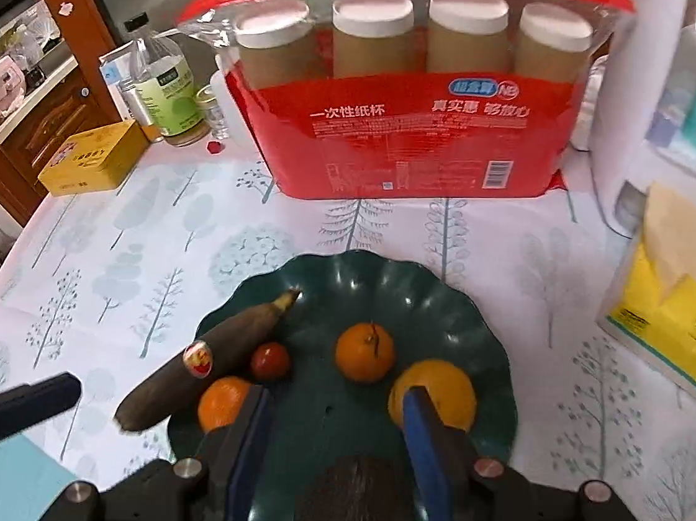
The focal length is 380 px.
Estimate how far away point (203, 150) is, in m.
0.45
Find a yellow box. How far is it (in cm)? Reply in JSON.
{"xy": [94, 159], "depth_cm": 41.9}
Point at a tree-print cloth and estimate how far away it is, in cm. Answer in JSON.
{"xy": [108, 282], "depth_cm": 36.2}
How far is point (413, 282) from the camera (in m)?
0.28
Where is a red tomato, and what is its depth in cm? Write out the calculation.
Position in the image: (271, 361)
Edges: (251, 368), (289, 355)
Span in the image = √((289 − 251)² + (368 − 355)²) = 40 px
Actual span ≈ 2.9 cm
Depth = focal length × actual span ÷ span in the image = 380 × 2.9 ÷ 40 = 27.6 cm
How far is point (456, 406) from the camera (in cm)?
20.4
